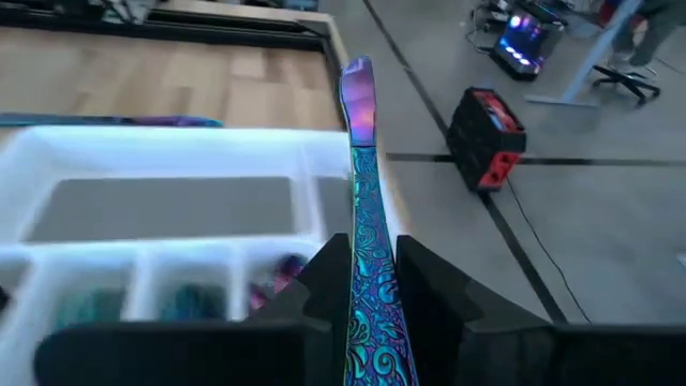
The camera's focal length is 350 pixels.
If I'm looking through this camera, how far away is point (497,38) (m)? Answer: 3.68
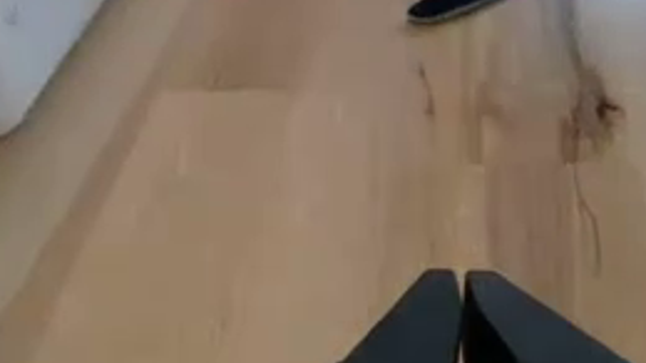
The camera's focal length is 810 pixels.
If I'm looking through this camera, how far away is point (222,274) (m)? Answer: 0.18
